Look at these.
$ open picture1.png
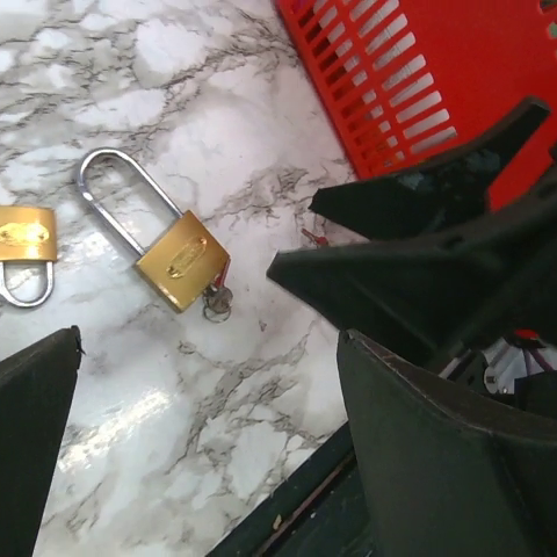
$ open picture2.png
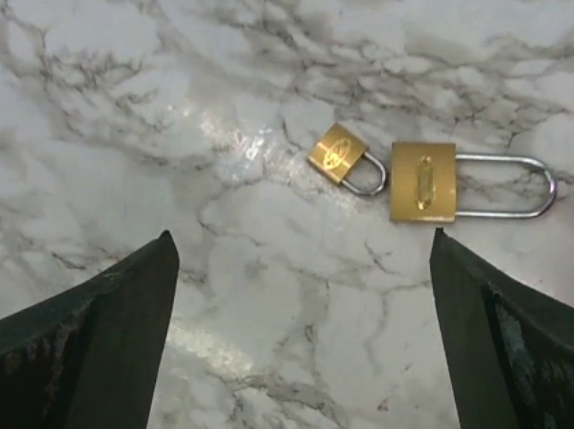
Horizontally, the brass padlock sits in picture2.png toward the right.
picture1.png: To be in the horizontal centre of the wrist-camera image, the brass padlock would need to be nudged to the right.
